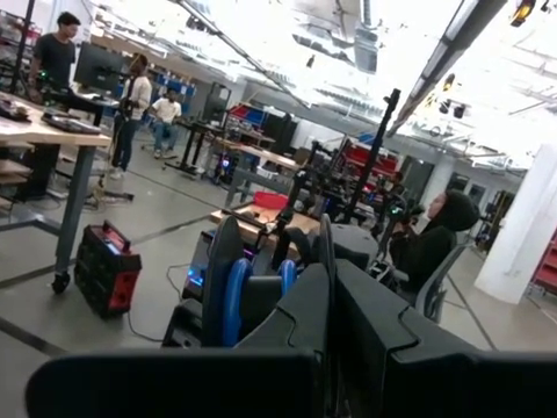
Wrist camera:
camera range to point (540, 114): 4801 mm
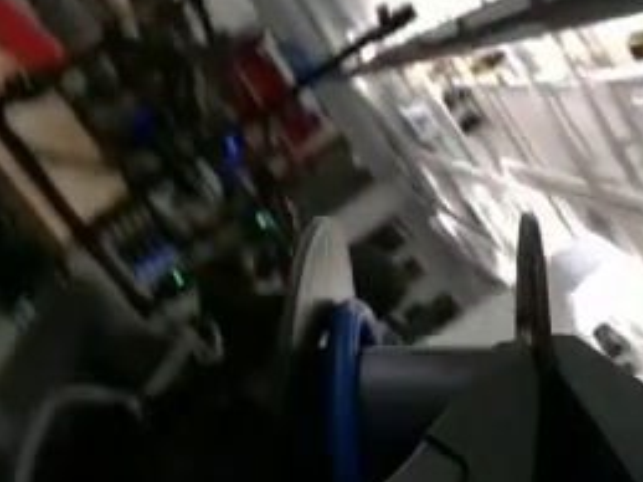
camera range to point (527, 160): 5731 mm
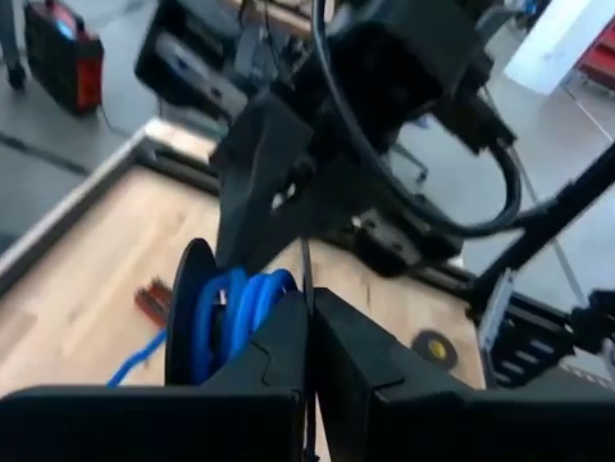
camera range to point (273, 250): 183 mm
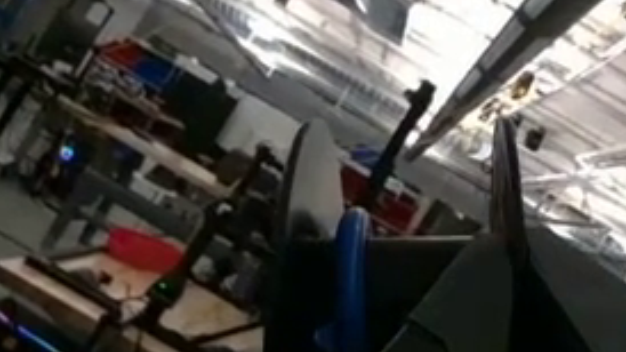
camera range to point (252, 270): 3321 mm
